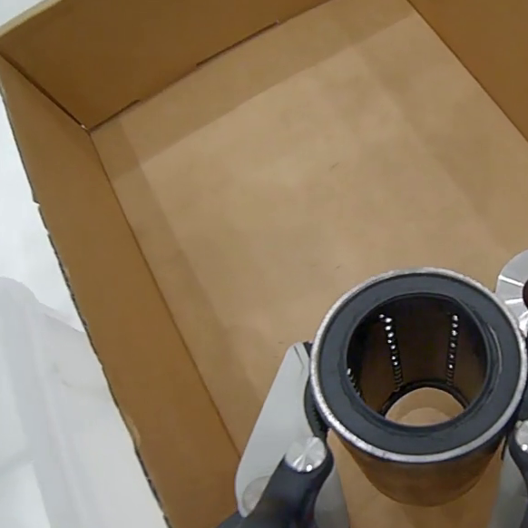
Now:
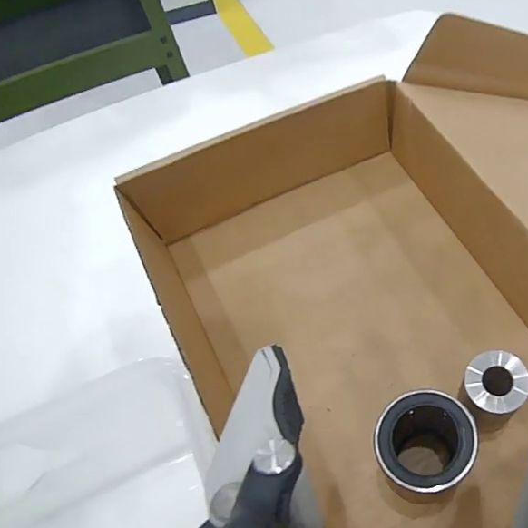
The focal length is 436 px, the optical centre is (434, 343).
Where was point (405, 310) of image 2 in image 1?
[409, 200]
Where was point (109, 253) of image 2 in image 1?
hidden
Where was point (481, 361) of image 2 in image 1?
[521, 266]
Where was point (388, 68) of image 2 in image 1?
out of view
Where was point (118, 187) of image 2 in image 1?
out of view
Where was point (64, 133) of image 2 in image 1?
out of view
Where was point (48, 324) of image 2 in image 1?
out of view
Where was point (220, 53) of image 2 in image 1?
out of view
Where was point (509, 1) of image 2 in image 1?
out of view
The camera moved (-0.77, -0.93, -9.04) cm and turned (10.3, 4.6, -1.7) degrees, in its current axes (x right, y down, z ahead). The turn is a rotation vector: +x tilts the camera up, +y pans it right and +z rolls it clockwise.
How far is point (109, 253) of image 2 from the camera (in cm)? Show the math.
In image 1: hidden, so can't triangulate
Depth ≈ 33.7 cm
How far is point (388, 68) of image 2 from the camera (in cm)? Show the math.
In image 1: out of view, so can't triangulate
Depth ≈ 43.7 cm
